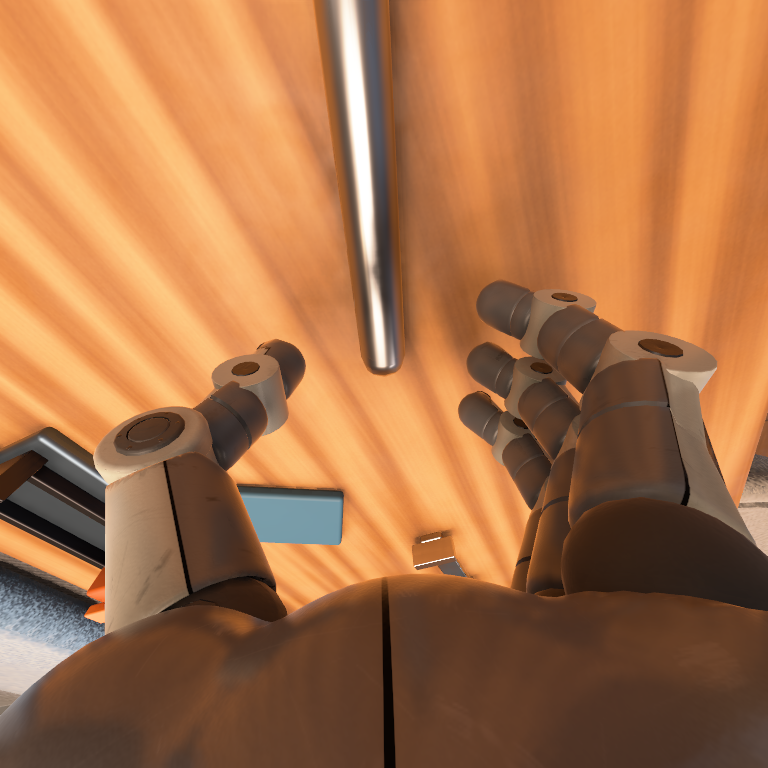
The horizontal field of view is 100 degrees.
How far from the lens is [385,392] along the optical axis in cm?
23.6

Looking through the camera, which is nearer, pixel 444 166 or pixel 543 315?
pixel 543 315

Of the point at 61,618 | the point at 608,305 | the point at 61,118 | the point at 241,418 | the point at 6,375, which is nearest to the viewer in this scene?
the point at 241,418

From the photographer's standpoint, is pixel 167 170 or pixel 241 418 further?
pixel 167 170

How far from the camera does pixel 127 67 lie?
13.6 cm

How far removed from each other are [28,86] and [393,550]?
425 millimetres

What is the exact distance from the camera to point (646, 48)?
0.14 meters

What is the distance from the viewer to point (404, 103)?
144mm

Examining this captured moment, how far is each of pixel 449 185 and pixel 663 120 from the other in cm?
10.1

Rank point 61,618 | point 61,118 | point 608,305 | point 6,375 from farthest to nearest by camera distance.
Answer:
point 61,618 > point 6,375 > point 608,305 > point 61,118

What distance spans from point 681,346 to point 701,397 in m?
0.23

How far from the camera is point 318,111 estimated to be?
145mm

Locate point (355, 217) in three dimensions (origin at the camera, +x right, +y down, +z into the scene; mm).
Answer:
(-13, -77, 146)

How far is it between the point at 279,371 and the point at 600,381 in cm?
10.9

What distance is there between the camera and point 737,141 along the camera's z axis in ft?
0.50

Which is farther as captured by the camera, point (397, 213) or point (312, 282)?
point (312, 282)

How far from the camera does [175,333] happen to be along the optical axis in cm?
20.6

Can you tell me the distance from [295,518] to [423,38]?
1.107 ft

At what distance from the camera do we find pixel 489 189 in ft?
0.54

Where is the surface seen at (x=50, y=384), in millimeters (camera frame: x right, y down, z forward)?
(-238, 0, 227)

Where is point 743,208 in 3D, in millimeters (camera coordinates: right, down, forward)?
(193, -94, 170)

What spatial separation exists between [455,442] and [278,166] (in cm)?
22.1

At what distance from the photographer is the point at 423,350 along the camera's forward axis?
0.709 ft
